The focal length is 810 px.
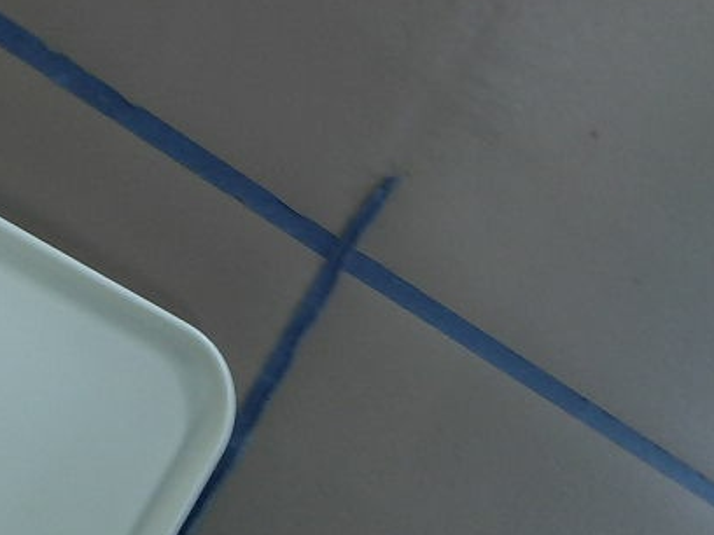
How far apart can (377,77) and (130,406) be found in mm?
161

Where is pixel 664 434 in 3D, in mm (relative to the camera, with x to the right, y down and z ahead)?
(143, 78, 395)

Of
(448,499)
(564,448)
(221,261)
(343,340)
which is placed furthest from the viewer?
(564,448)

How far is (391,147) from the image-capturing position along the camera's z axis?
333 millimetres

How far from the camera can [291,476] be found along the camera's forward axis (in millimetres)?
317

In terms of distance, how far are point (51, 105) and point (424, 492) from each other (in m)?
0.211

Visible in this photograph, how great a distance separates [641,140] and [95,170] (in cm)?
24.9

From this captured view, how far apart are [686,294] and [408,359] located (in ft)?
0.496

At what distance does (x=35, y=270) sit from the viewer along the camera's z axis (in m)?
0.272

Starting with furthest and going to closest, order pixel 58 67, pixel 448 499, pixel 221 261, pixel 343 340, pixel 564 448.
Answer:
pixel 564 448, pixel 448 499, pixel 343 340, pixel 221 261, pixel 58 67

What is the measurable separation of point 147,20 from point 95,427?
5.83 inches

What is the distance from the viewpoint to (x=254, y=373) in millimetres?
310

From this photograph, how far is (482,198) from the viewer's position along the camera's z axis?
35.1 centimetres

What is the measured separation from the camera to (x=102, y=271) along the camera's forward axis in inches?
11.22

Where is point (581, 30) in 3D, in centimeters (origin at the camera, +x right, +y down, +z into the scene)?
(10.1, -10.7, 37.2)

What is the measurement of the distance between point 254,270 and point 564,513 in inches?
7.09

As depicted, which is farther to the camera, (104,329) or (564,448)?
(564,448)

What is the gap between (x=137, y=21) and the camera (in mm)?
289

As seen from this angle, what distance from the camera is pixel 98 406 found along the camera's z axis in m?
0.283

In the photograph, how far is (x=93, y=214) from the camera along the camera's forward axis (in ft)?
0.931

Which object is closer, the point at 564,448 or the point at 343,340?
the point at 343,340

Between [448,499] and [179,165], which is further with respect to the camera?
[448,499]

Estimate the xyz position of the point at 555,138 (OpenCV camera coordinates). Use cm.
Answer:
(8.8, -5.7, 36.7)
